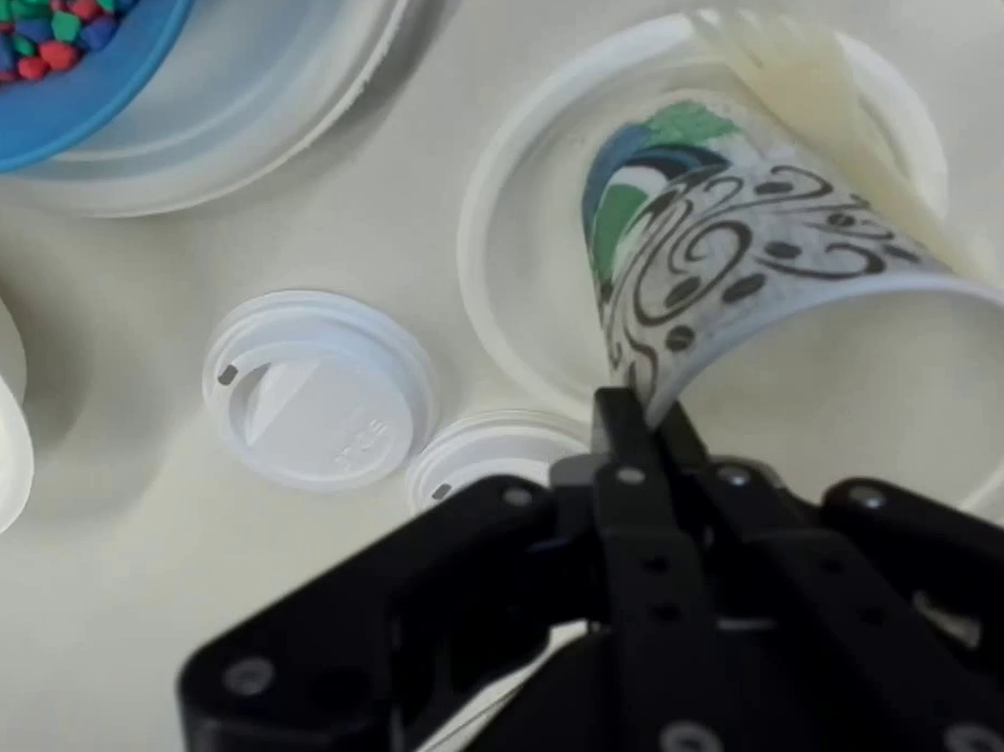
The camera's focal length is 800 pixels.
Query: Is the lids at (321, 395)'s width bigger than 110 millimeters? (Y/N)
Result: N
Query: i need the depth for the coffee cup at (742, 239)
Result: About 156 millimeters
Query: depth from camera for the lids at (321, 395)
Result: About 297 millimeters
